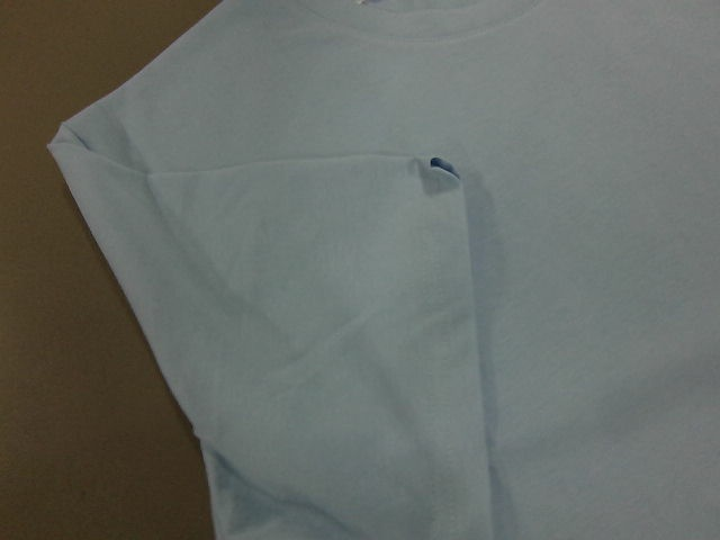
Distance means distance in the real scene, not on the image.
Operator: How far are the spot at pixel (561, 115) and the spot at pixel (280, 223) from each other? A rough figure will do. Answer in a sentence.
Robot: That's roughly 14 cm.
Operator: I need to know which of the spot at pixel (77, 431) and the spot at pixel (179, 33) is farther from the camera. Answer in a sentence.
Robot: The spot at pixel (179, 33), it's more distant.
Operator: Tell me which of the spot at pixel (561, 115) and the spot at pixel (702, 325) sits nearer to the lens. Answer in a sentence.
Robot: It's the spot at pixel (702, 325).
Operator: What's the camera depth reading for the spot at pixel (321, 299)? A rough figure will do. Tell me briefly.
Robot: About 23 cm from the camera.
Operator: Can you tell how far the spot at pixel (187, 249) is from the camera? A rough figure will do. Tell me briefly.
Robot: Close to 25 cm.
